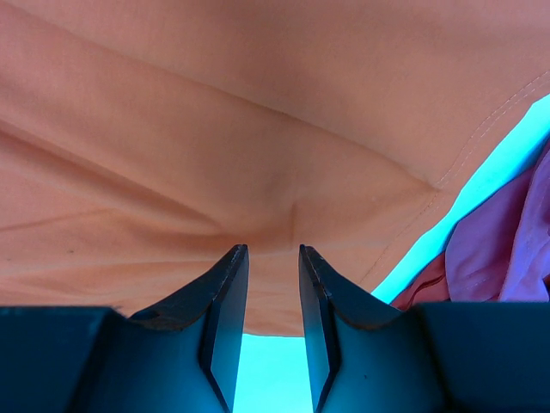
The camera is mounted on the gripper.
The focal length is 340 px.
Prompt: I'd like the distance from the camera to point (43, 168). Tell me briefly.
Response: Maybe 13.8cm.

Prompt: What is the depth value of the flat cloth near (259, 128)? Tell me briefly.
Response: It's about 15.4cm away.

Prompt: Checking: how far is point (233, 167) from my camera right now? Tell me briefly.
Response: It's about 16.3cm away.

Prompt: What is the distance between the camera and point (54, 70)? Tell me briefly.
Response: Estimated at 11.8cm.

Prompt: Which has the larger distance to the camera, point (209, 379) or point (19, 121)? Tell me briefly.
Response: I think point (19, 121).

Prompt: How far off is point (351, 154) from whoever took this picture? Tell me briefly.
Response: It's about 17.8cm away.

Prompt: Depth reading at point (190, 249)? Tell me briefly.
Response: 18.8cm, roughly.

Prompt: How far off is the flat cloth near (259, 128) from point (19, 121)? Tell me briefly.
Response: The distance is about 9.3cm.

